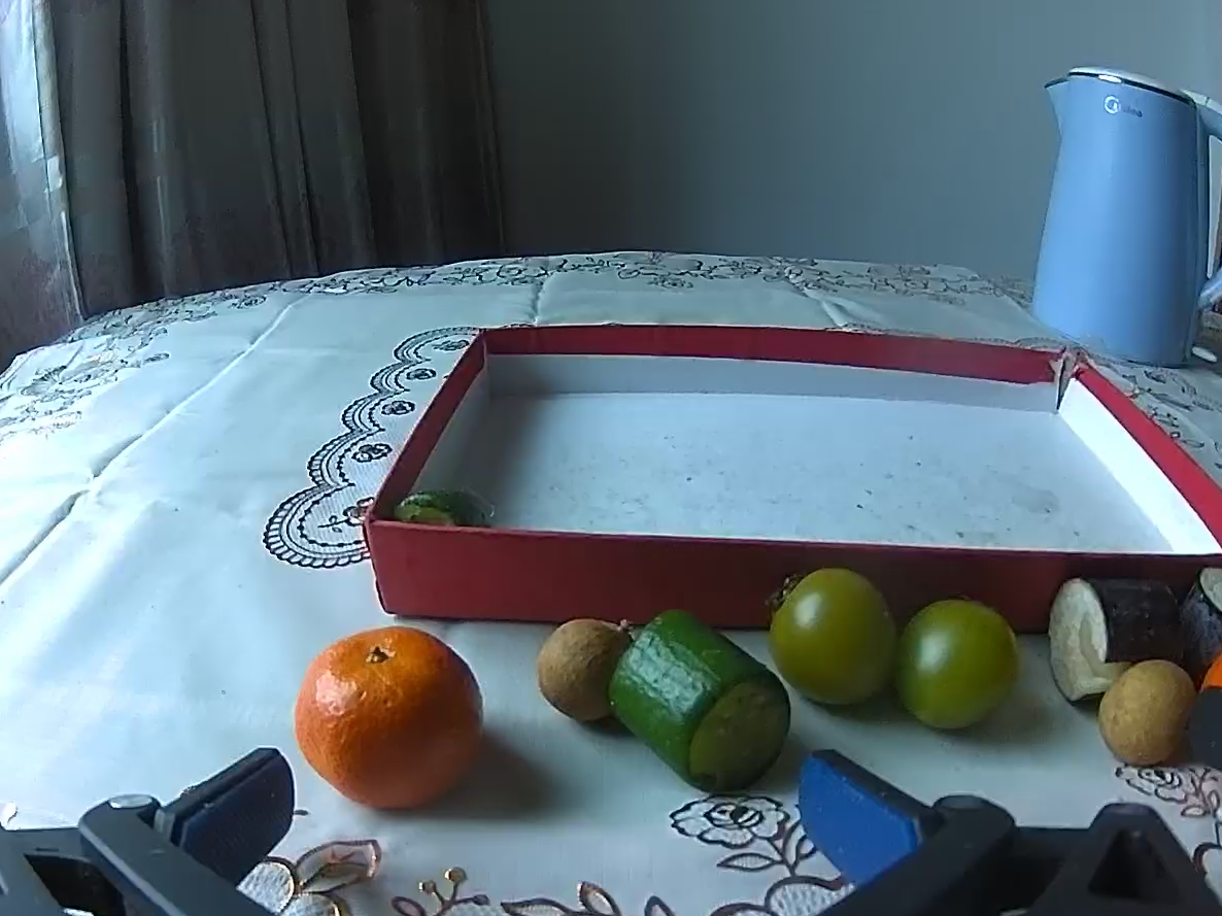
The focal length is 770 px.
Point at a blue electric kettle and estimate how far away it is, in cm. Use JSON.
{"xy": [1131, 215], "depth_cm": 40.8}
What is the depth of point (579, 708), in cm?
18.9
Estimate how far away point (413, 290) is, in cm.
59.0
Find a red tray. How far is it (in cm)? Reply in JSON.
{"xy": [673, 576], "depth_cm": 21.1}
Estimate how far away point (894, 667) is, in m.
0.187
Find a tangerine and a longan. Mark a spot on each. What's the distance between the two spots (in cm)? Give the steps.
Tangerine: pixel (387, 715), depth ~ 15.9 cm
Longan: pixel (581, 668), depth ~ 18.6 cm
Difference in the image plane ~ 4.3 cm
Depth difference = 18.6 - 15.9 = 2.7 cm
Distance = sqrt(difference in the image plane**2 + depth difference**2) = sqrt(4.3**2 + 2.7**2) = 5.1 cm
